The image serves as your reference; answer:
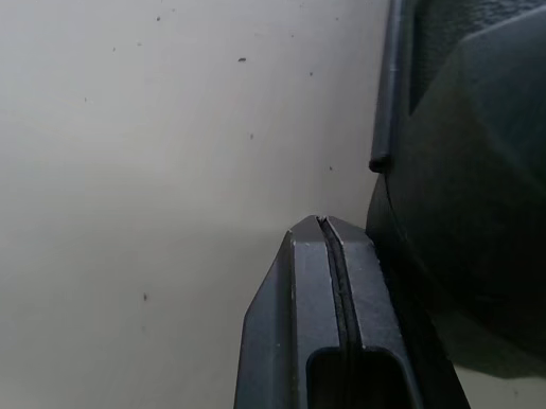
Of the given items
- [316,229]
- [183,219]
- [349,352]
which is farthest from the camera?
[183,219]

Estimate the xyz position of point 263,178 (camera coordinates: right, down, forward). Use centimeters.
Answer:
(-0.2, -0.7, 10.8)

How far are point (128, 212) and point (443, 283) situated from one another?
2.98 inches

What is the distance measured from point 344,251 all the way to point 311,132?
4.7 centimetres

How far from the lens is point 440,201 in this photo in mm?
62

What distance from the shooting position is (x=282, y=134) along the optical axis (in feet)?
0.365

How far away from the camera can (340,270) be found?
0.069 meters

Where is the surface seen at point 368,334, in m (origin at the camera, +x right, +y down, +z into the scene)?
(0.014, 0.019, 0.060)

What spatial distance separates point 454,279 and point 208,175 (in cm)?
6.6

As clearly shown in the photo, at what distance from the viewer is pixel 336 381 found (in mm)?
60

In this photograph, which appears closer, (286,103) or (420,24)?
(420,24)

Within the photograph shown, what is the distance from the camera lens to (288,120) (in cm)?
11.2

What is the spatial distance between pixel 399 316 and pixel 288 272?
0.063 feet

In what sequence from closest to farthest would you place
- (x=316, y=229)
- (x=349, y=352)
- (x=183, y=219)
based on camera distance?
(x=349, y=352) < (x=316, y=229) < (x=183, y=219)

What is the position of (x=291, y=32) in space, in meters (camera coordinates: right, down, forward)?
(0.005, -0.049, 0.118)

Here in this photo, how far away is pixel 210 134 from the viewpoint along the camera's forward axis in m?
0.111

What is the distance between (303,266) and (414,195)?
21 millimetres

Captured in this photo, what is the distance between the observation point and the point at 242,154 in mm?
110

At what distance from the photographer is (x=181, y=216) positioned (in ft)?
0.346

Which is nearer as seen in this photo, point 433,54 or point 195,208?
point 433,54

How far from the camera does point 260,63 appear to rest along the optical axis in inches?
4.59

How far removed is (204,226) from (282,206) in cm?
2.0
